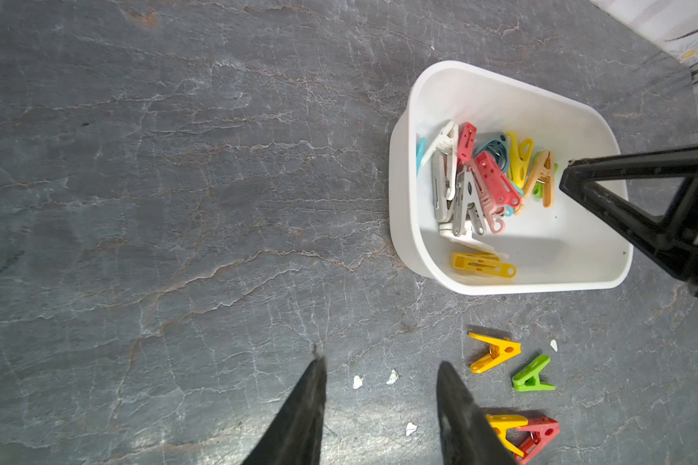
The forward distance from the fingertips along the approach axis to the red clothespin seen at <468, 130> is 207 millimetres.
I need to move sideways to line up with the green clothespin seen at <526, 380>, and the move is 145 millimetres right.
The gripper's vertical error to the green clothespin seen at <526, 380>, expressed in its own frame, is 168 millimetres down.
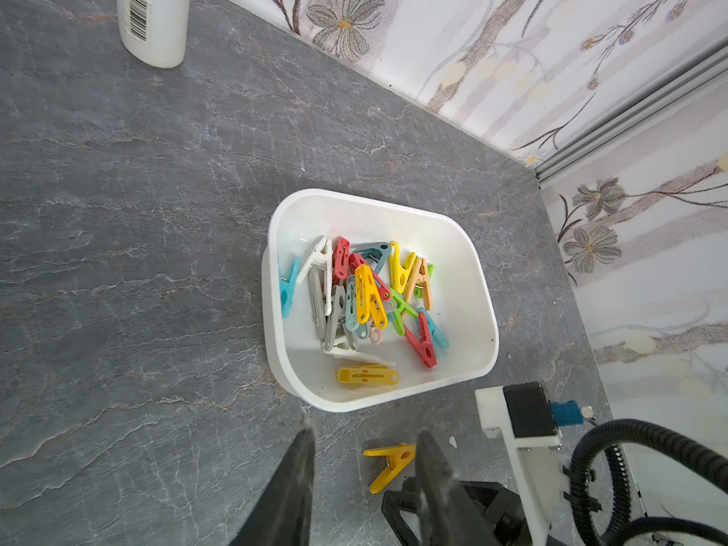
The forward distance from the fingertips along the approach axis to the white storage box seen at <314, 213> is 204 millimetres.
I need to move sideways to line up with the white bottle seen at <153, 21>, and the move is 169 millimetres left.
The gripper's vertical error to the yellow peg seen at <399, 453>, expressed in its own frame, is 175 millimetres down.
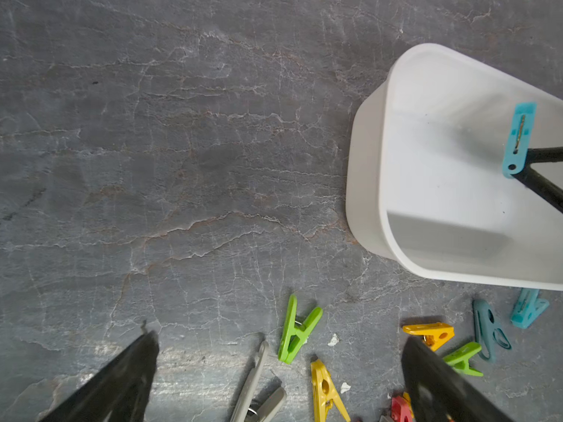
The forward distance from the fingertips along the approach axis to the grey plastic clothespin seen at <263, 413> is 42 millimetres.
I need to move sideways to line up with the white rounded plastic storage box seen at <438, 213>, and the move is 169 millimetres right.
The gripper's vertical error to the grey plastic clothespin seen at <263, 413>, expressed in its own frame, is 135 millimetres down.
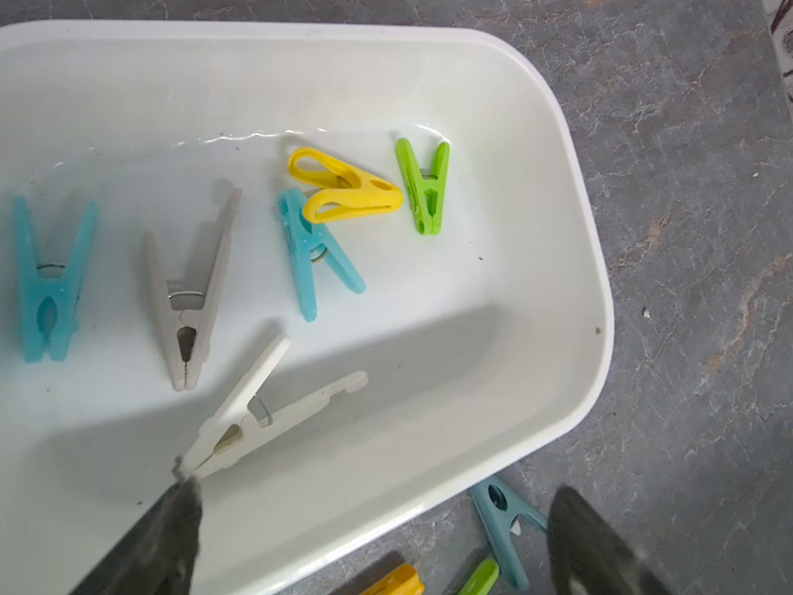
The forward distance from the fingertips along the approach axis to the yellow clothespin seen at <360, 194> is 136 millimetres.
I need to move sideways to line up with the yellow clothespin seen at <360, 194>, and the move is 4 millimetres left.
The gripper's vertical error to the yellow clothespin seen at <360, 194>, expressed in its own frame, is 10 millimetres up.
